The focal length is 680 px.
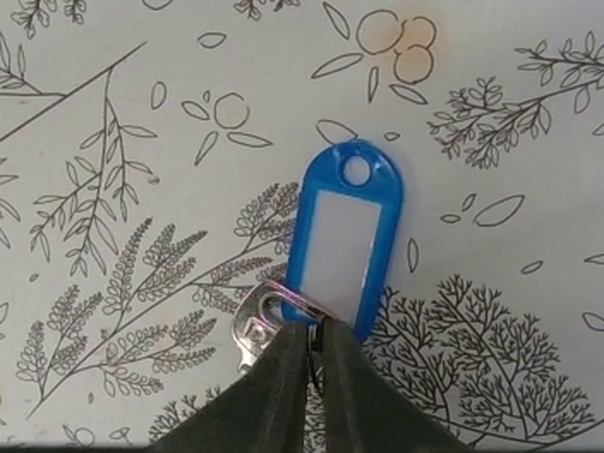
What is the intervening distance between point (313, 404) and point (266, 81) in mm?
76

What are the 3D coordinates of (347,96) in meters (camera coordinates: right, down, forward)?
(0.010, -0.028, 0.145)

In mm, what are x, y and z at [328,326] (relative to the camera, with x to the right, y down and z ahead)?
(6, 22, 146)

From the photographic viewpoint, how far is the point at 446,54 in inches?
5.44

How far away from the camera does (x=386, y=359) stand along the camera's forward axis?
155mm

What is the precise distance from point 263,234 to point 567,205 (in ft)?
0.218

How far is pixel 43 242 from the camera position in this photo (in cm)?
17.0

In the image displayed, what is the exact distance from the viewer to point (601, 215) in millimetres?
137

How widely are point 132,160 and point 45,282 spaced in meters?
0.041

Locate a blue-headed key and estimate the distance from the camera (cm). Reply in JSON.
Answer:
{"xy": [345, 235], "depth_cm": 14.9}

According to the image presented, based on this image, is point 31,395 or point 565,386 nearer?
point 565,386

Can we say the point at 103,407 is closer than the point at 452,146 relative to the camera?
No

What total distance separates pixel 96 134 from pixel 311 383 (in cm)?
7.7

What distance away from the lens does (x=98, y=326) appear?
172 millimetres

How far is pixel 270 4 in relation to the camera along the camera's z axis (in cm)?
14.5

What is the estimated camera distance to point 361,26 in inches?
5.56

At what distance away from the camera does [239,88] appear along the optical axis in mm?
150
